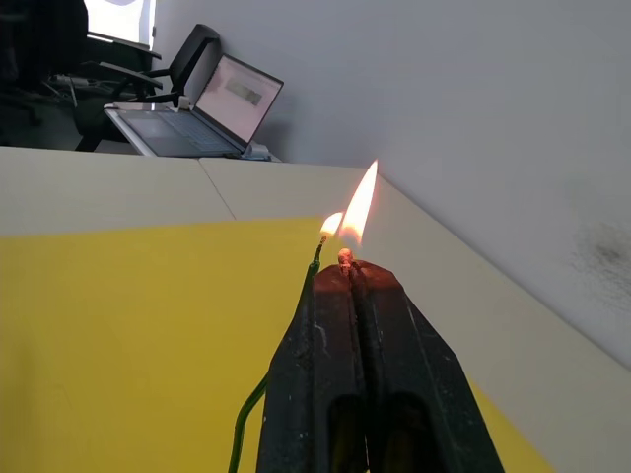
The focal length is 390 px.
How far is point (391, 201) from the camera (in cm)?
71.5
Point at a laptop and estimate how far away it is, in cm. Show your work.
Location: (227, 115)
Edges: (150, 148), (278, 79)
Size in pixels = sqrt((278 - 150)^2 + (148 - 79)^2) = 145 px
True size ≈ 38.2 cm
Depth = focal length * true size / size in pixels = 390 * 38.2 / 145 = 102.7 cm
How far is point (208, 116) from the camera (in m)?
1.160
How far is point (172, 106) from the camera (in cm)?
128.0
